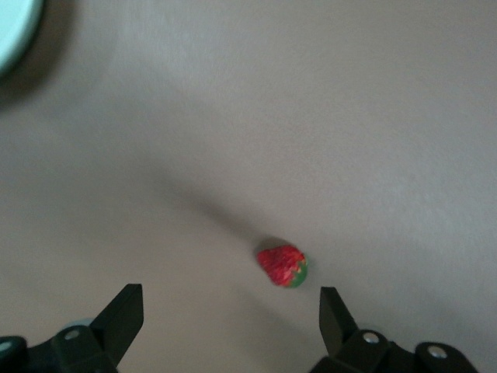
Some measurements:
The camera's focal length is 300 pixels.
Approach-axis distance from fingertips to the pale mint plate located at (19, 15), please.
A) 0.121m B) 0.237m C) 0.032m D) 0.062m
Answer:
D
Report the distance the red strawberry located at (283, 263) lies ahead of the fingertips along the gripper's heading.
A) 0.063m B) 0.110m
Answer:
A
Which way is the pale mint plate located at (19, 15) from the fingertips, left or right, and how far?
A) 0.152m to the right B) 0.152m to the left
Answer:
B
L/R offset to the red strawberry located at (283, 263) from the tips?
A) 0.035m to the right B) 0.035m to the left
Answer:
A
Figure out if the end effector must move up or down in its own image frame to point at the pale mint plate located at (19, 15).
A) down B) up
Answer:
B
